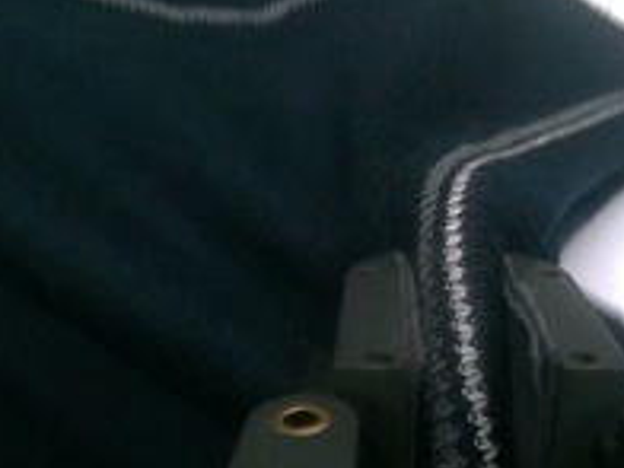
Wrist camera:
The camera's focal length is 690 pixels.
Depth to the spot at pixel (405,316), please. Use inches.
about 3.5 inches
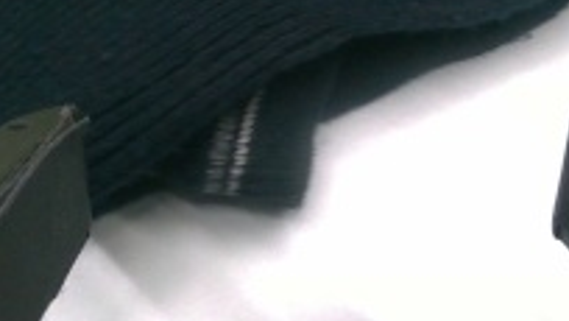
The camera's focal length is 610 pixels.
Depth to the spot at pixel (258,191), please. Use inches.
about 5.3 inches
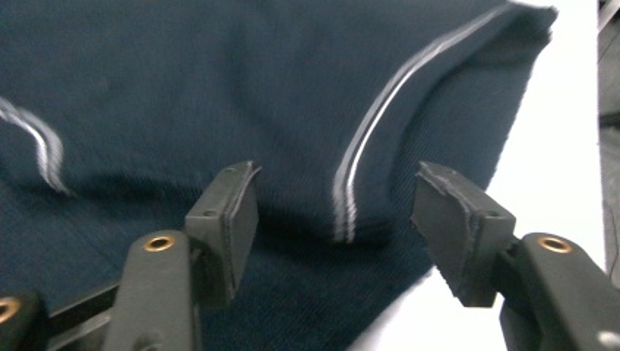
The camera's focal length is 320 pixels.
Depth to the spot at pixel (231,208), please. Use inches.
about 3.1 inches
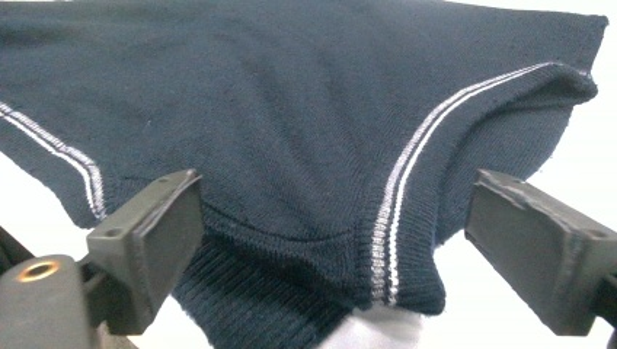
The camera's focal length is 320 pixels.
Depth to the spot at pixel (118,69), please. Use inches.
about 8.4 inches
